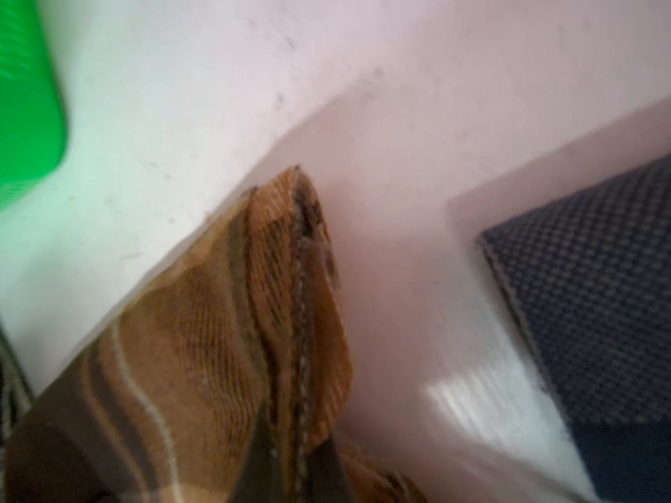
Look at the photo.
Now determine: pixel column 146, row 164 or pixel column 355, row 115, which is farther from the camera?
Pixel column 146, row 164.
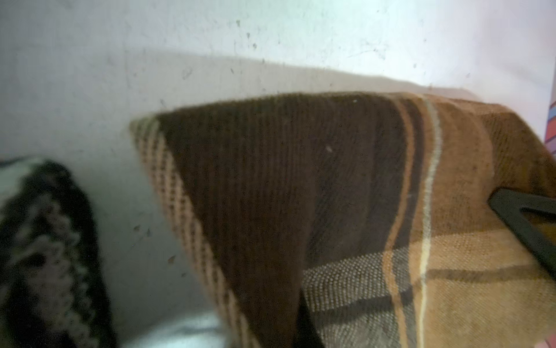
Now determine: pixel column 415, row 68 or pixel column 308, row 37, which is farther from the camera?
Pixel column 415, row 68.
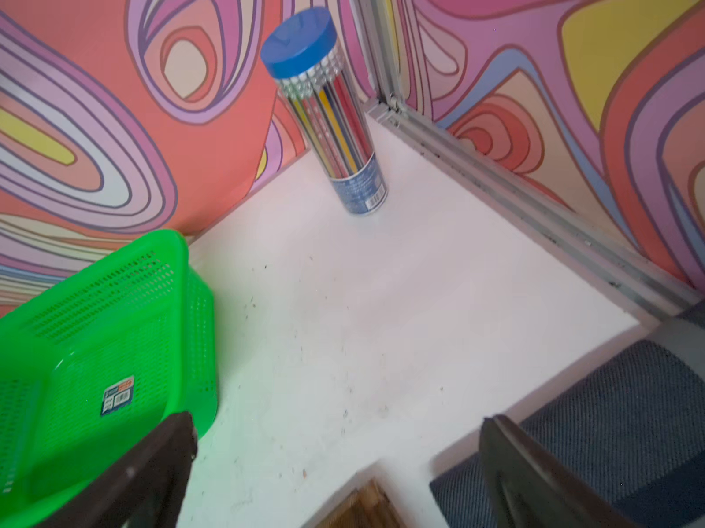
Now determine: pixel column 204, row 290 or pixel column 680, row 231, which is farther from the camera?
Pixel column 204, row 290.
